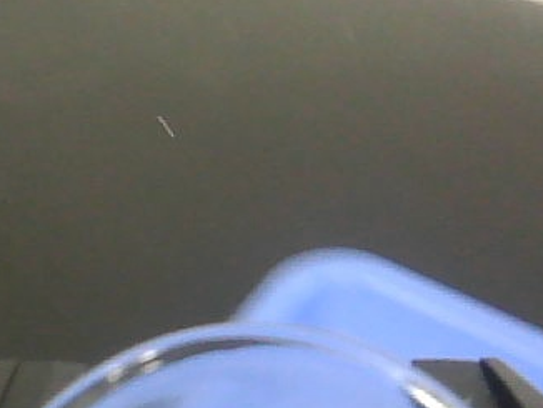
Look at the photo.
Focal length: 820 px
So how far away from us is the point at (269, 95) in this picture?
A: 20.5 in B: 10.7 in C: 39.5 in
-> A: 20.5 in
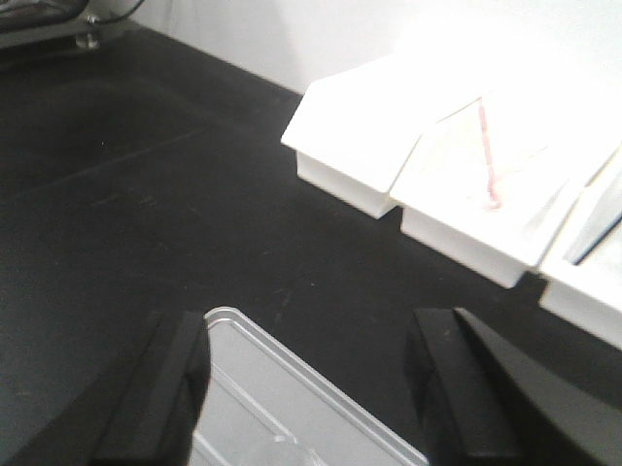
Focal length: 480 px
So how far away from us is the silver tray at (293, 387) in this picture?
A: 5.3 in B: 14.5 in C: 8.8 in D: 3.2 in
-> B: 14.5 in
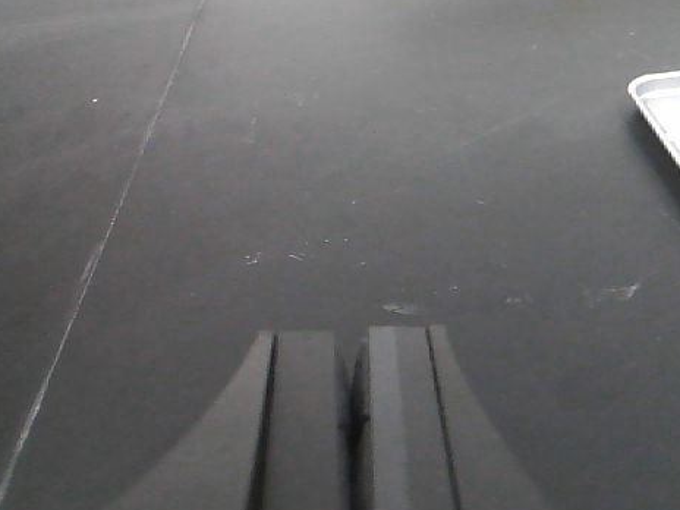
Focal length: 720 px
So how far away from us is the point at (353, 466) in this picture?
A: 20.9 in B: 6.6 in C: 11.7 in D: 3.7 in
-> D: 3.7 in
